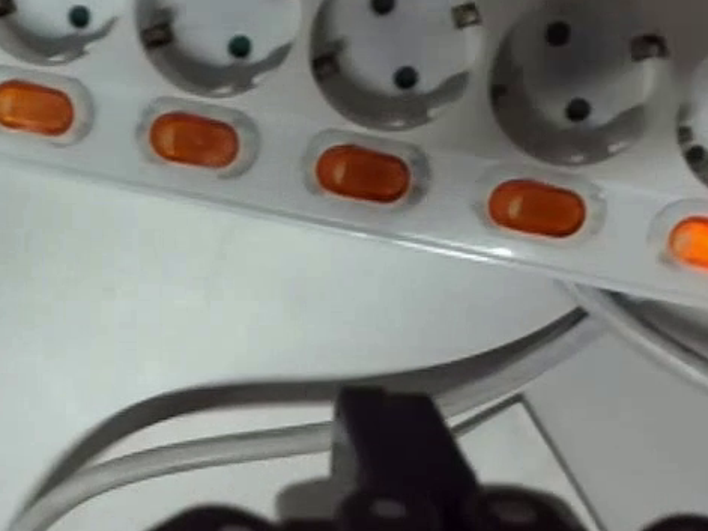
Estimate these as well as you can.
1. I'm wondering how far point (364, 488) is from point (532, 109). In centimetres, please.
16.4 centimetres
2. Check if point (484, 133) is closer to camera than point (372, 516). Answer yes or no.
No
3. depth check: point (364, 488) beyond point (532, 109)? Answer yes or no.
No
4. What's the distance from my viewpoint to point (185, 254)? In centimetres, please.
32.2 centimetres
